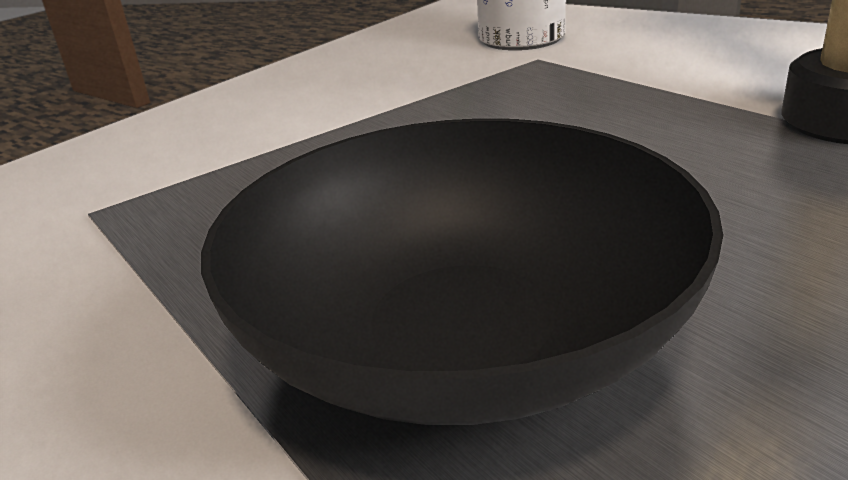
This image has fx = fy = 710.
Camera-to-bowl at (463, 267) range?
A) 122.9 cm
B) 60.9 cm
C) 30.2 cm
D) 247.9 cm
Answer: C
How far is the spot at (708, 265) from me, looking through this camera?
A) 20.7 cm
B) 43.2 cm
Answer: A
depth from camera for the spot at (562, 173)
A) 31.1 cm
B) 10.1 cm
C) 17.7 cm
Answer: A
Can you tell how far the spot at (338, 191) is from the camera?
A) 31.4 cm
B) 58.6 cm
Answer: A
The spot at (204, 293) and the spot at (664, 421): which one is nearer to the camera?
A) the spot at (664, 421)
B) the spot at (204, 293)
Answer: A
